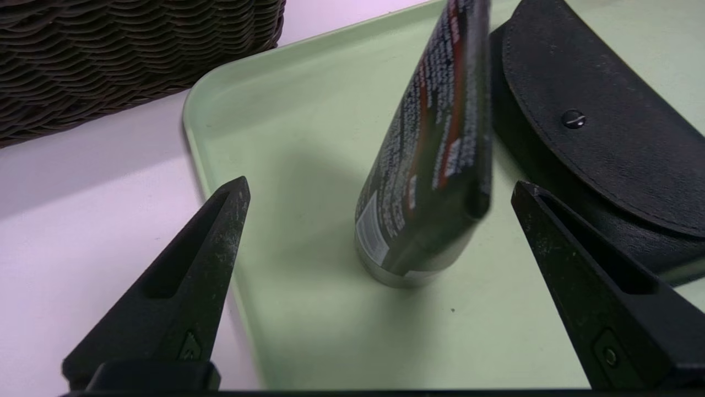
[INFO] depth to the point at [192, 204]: 19.1 centimeters
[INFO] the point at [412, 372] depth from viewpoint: 15.3 centimeters
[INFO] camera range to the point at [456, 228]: 8.1 centimeters
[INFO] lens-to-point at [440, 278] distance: 17.1 centimeters
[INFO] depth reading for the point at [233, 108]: 21.4 centimeters
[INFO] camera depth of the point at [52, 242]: 18.2 centimeters
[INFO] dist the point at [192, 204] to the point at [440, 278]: 13.5 centimeters
